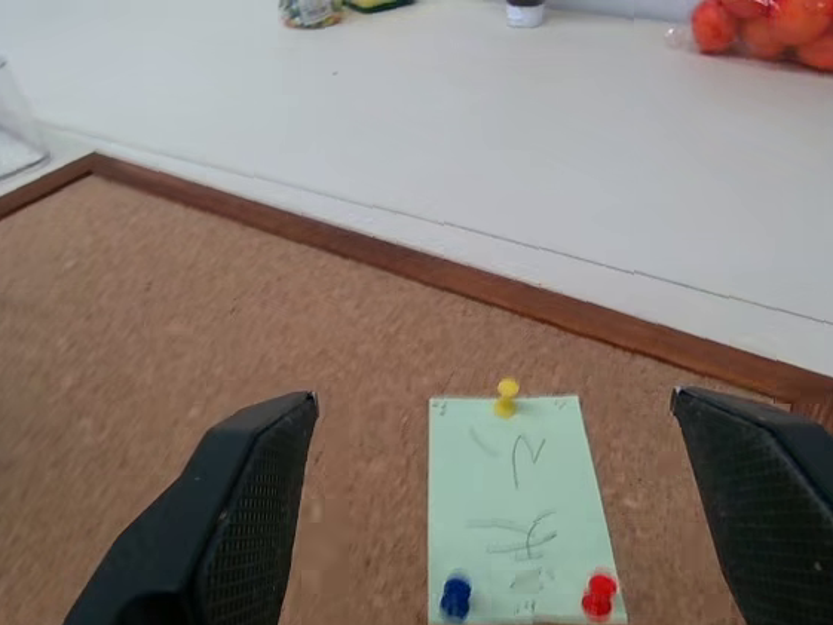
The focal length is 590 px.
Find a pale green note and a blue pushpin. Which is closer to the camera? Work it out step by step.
Pale green note: pixel (514, 504), depth ≈ 17.0 cm
Blue pushpin: pixel (455, 601), depth ≈ 14.8 cm
Comparison: 14.8 < 17.0
Closer: blue pushpin
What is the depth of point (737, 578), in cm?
8.3
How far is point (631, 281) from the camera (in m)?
0.26
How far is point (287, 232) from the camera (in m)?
0.27
